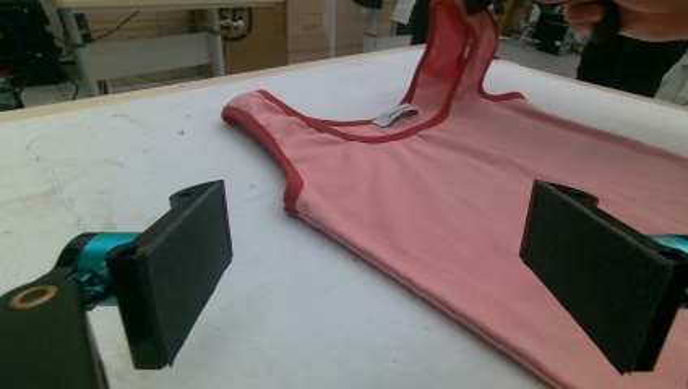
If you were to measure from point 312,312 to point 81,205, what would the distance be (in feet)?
0.49

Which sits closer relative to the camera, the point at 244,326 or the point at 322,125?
the point at 244,326

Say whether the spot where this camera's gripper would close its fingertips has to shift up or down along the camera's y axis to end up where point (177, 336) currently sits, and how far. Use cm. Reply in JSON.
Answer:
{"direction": "down", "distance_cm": 2.1}

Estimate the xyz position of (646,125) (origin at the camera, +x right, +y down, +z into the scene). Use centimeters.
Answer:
(34.5, -7.9, 39.9)

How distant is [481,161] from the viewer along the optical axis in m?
0.29

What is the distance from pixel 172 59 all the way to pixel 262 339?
5.955 ft

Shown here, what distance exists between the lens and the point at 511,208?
0.23 meters

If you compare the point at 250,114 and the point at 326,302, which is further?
the point at 250,114

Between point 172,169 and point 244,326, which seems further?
point 172,169

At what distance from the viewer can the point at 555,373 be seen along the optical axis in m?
0.14

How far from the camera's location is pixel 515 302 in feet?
0.55

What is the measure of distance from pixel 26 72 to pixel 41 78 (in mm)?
76

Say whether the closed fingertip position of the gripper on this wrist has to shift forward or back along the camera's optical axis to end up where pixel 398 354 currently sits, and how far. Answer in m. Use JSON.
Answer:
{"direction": "forward", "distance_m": 0.027}

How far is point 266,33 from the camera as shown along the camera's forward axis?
2.19m

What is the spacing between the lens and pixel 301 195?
8.51 inches

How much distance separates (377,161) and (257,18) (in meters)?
2.17

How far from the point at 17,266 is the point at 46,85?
2313 millimetres

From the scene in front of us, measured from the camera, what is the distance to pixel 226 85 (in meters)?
0.39

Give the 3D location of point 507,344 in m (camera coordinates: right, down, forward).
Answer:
(0.068, 0.063, 0.147)

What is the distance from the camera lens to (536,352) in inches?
5.71

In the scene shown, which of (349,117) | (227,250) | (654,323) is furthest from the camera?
(349,117)

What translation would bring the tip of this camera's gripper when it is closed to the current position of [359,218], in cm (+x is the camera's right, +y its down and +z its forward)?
(-0.1, 0.7, 9.8)

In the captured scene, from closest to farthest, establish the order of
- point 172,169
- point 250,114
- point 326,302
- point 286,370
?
point 286,370
point 326,302
point 172,169
point 250,114

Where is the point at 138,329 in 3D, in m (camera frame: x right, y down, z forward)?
(-0.037, 0.024, 0.063)

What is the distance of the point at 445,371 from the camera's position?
0.14 meters

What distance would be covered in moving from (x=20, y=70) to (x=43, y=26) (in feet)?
0.84

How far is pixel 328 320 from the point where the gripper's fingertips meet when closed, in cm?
6.2
